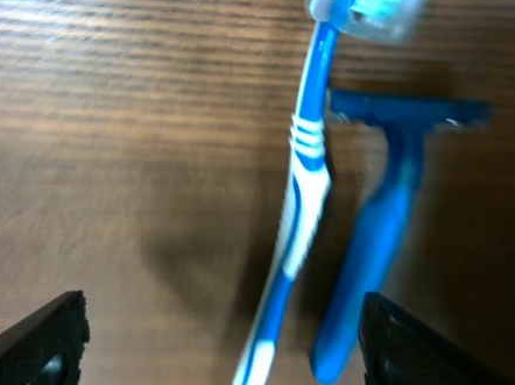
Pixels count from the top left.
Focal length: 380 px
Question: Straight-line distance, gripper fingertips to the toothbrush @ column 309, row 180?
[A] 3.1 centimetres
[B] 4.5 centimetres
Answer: [B]

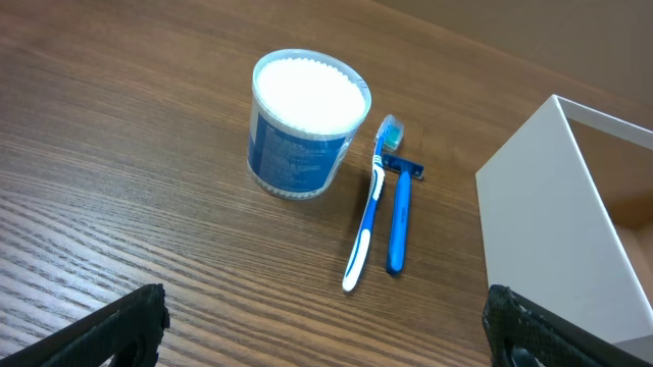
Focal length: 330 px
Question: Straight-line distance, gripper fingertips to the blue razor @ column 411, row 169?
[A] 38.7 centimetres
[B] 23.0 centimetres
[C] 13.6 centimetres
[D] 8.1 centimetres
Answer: [B]

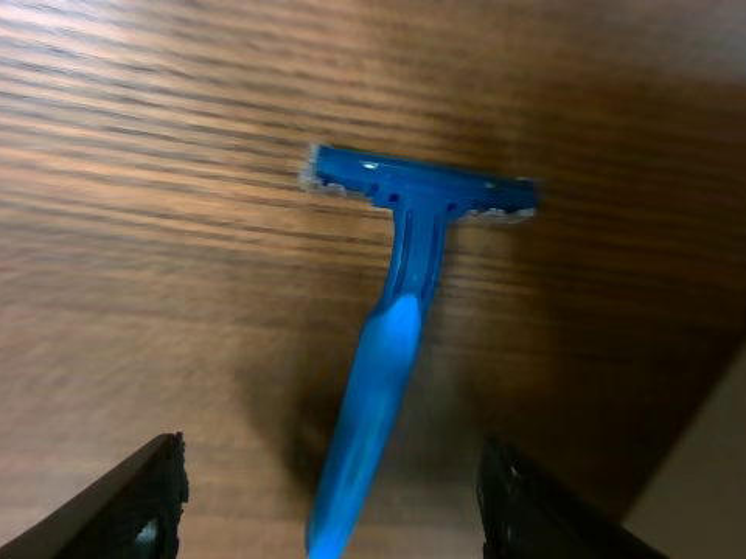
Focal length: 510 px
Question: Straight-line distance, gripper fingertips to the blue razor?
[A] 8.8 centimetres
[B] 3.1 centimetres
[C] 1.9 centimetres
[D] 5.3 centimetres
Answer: [D]

